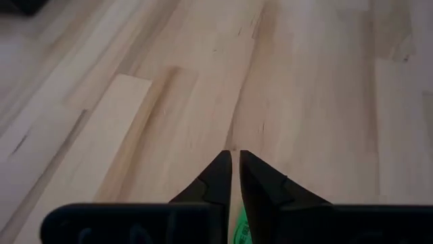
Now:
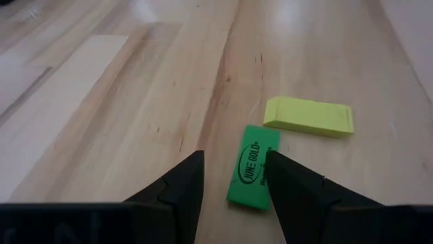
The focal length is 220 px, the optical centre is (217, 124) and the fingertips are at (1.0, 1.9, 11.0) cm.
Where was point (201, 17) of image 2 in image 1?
[218, 66]
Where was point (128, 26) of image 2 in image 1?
[150, 67]
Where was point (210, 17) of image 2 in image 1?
[225, 68]
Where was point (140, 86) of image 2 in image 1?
[163, 143]
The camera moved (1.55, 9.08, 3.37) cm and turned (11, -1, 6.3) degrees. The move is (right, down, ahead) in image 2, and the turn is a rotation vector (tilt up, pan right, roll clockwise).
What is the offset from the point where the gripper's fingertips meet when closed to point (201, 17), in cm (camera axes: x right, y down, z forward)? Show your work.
Match in image 1: (218, 66)
Lens distortion: small
Corrected for the turn = (218, 66) rotated by (-11, 1, -6.3) degrees = (218, 109)
Disparity in y = 109 - 17 = 92 px
Pixels from centre = 109 - 124 = -15 px
Depth = (focal length × move down - pixels from centre × move ahead) / disparity = (220 × 9.08 - (-15) × 3.37) / 92 = (1997.6 - (-50.55)) / 92 = 2048.15 / 92 = 22.3 cm
Right of the camera = (x - centre x) × depth / focal length = (201 - 217) × 22.3 / 220 = -1.6 cm
Down from the camera = (y - centre y) × depth / focal length = (17 - 124) × 22.3 / 220 = -10.8 cm
Offset = (right, down, depth) - fingertips = (-1.6, -10.8, 22.3) - (1.0, 1.9, 11.0) = (-2.6, -12.7, 11.3) cm
Would closing now pinch that exact spot? no
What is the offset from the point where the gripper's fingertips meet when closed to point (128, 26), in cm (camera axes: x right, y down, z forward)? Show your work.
Match in image 1: (150, 67)
Lens distortion: small
Corrected for the turn = (150, 67) rotated by (-11, 1, -6.3) degrees = (153, 118)
Disparity in y = 118 - 26 = 92 px
Pixels from centre = 118 - 124 = -6 px
Depth = (focal length × move down - pixels from centre × move ahead) / disparity = (220 × 9.08 - (-6) × 3.37) / 92 = (1997.6 - (-20.22)) / 92 = 2017.82 / 92 = 21.9 cm
Right of the camera = (x - centre x) × depth / focal length = (128 - 217) × 21.9 / 220 = -8.9 cm
Down from the camera = (y - centre y) × depth / focal length = (26 - 124) × 21.9 / 220 = -9.8 cm
Offset = (right, down, depth) - fingertips = (-8.9, -9.8, 21.9) - (1.0, 1.9, 11.0) = (-9.9, -11.7, 10.9) cm
Would closing now pinch that exact spot? no
